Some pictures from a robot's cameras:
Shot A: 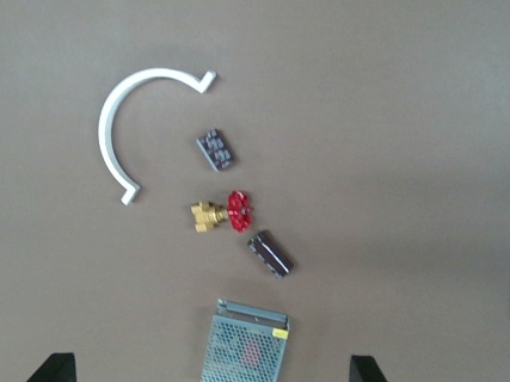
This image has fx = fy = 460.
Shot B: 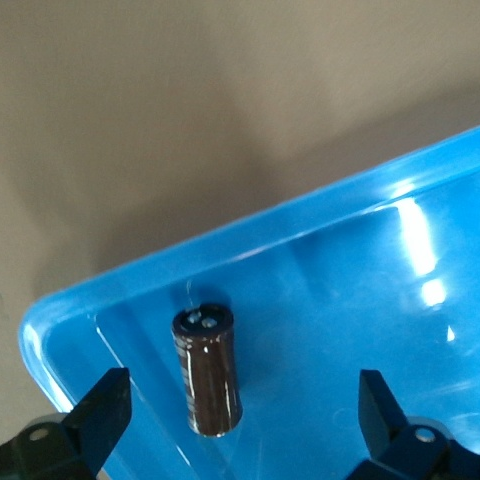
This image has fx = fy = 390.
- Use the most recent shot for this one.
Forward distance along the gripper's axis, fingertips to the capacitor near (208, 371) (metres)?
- 0.018 m
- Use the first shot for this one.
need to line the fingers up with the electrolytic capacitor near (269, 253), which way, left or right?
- right
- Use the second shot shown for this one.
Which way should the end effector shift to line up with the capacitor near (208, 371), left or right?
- left
